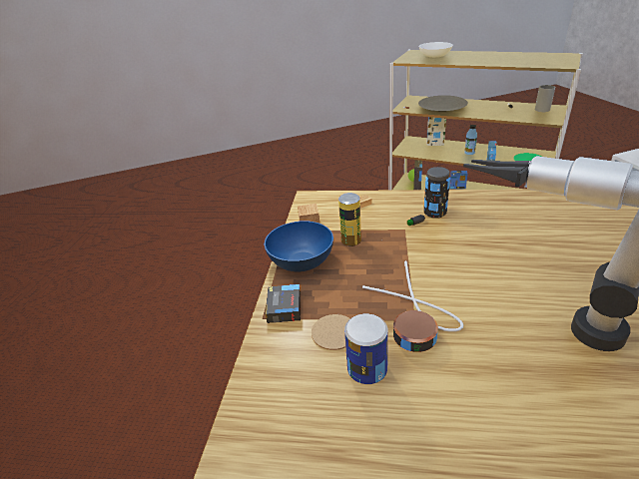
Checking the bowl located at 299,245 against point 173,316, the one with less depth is the bowl located at 299,245.
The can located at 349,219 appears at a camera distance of 1.08 meters.
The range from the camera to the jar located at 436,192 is 1.16 meters.
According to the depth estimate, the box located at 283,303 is 0.93 meters from the camera.
